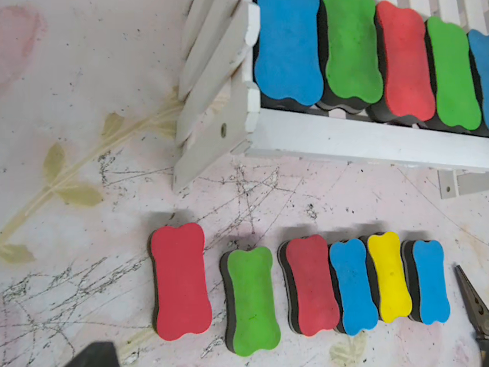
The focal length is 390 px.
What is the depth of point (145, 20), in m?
0.33
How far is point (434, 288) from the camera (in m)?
0.37
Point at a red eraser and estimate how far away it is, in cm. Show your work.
Pixel: (183, 309)
Endpoints: (155, 284), (205, 279)
Size in pixels = √((205 - 155)² + (284 - 279)²) = 50 px
True size ≈ 3.3 cm
Depth = focal length · true size / size in pixels = 390 · 3.3 / 50 = 25.7 cm
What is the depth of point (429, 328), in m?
0.38
